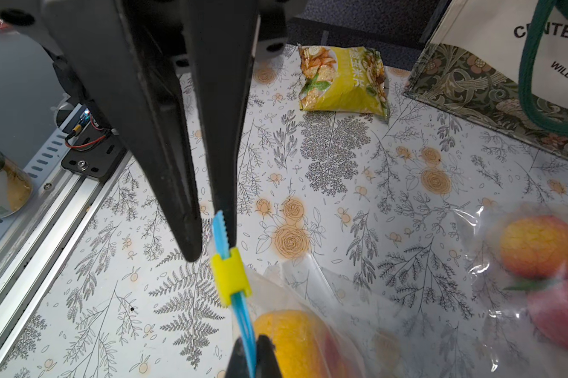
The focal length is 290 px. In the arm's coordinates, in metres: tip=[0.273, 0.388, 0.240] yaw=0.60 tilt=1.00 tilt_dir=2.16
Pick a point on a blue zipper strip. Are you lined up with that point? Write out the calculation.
Blue zipper strip: at (245, 326)
Going straight down, the gripper lands at: (242, 367)
Error right in the picture ≈ -0.002 m
Error up in the picture ≈ 0.006 m
Picture right, in the arm's axes = (cos(yaw), sin(yaw)) = (cos(0.60), sin(0.60)) = (0.825, 0.565)
Picture up, in the arm's axes = (-sin(yaw), cos(yaw)) = (-0.565, 0.825)
Move = error right × picture right + error up × picture up = -0.002 × (0.825, 0.565) + 0.006 × (-0.565, 0.825) = (-0.005, 0.004) m
New position = tip + move = (0.273, 0.388) + (-0.005, 0.004) = (0.268, 0.392) m
Distance to move = √((-0.005)² + 0.004²) = 0.006 m
Lined up (within 0.02 m)? 0.006 < 0.02, so yes
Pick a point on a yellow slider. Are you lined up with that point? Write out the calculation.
Yellow slider: at (230, 277)
Going straight down, the gripper lands at: (242, 367)
Error right in the picture ≈ -0.007 m
Error up in the picture ≈ 0.020 m
Picture right, in the arm's axes = (cos(yaw), sin(yaw)) = (cos(0.60), sin(0.60)) = (0.825, 0.565)
Picture up, in the arm's axes = (-sin(yaw), cos(yaw)) = (-0.565, 0.825)
Move = error right × picture right + error up × picture up = -0.007 × (0.825, 0.565) + 0.020 × (-0.565, 0.825) = (-0.017, 0.013) m
New position = tip + move = (0.273, 0.388) + (-0.017, 0.013) = (0.256, 0.401) m
Distance to move = √((-0.017)² + 0.013²) = 0.021 m
Lined up (within 0.02 m)? 0.021 ≥ 0.02, so no
